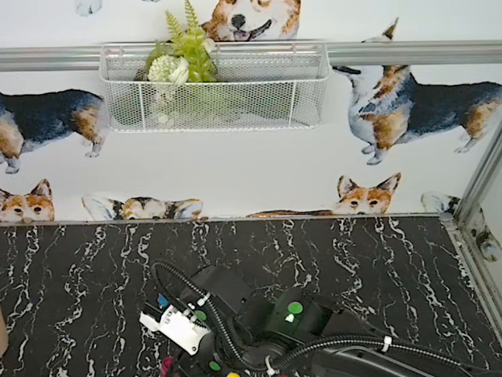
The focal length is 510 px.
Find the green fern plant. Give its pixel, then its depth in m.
(187, 55), 0.839 m
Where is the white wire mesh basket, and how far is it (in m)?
(283, 83), 0.863 m
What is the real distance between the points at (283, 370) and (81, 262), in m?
0.742
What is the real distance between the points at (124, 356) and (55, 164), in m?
0.472
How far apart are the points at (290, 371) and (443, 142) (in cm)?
82.8
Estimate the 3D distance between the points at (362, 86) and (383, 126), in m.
0.115
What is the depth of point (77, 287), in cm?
112.0
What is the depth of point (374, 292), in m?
1.102
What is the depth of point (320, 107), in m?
0.967
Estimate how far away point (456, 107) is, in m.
1.066
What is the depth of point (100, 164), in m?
1.164
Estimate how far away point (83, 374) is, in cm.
97.9
